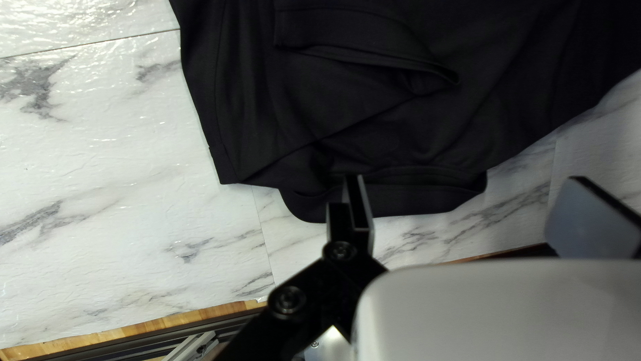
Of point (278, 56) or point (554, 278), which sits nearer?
point (554, 278)

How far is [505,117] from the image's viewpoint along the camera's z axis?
12.77 inches

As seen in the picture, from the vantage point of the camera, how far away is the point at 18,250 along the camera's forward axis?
0.326 meters

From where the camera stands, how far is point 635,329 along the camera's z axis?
2.54 inches

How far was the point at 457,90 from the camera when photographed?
31.0 centimetres

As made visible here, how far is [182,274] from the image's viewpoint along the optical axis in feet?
1.178

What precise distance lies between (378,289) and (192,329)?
1.213 feet

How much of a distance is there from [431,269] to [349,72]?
23.5 centimetres

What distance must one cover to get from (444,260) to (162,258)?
30.2cm

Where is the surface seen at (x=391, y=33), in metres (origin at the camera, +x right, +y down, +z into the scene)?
(0.066, -0.120, 0.283)

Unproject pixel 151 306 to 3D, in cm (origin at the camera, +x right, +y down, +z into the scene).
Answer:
(-16.7, 13.0, 37.0)

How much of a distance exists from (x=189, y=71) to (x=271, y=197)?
0.132m

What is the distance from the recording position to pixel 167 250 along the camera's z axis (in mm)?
347

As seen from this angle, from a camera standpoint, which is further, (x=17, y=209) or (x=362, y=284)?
(x=17, y=209)

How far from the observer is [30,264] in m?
0.333

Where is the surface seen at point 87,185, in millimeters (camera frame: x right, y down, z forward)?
(-197, 2, 312)

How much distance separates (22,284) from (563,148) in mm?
554

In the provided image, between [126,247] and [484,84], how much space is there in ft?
1.192

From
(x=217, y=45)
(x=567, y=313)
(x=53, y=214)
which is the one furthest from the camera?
(x=53, y=214)

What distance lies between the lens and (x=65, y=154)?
0.299m

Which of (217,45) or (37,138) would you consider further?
(37,138)

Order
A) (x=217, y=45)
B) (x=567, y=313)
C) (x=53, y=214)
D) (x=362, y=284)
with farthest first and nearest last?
(x=53, y=214), (x=217, y=45), (x=362, y=284), (x=567, y=313)

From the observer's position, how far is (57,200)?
314 millimetres
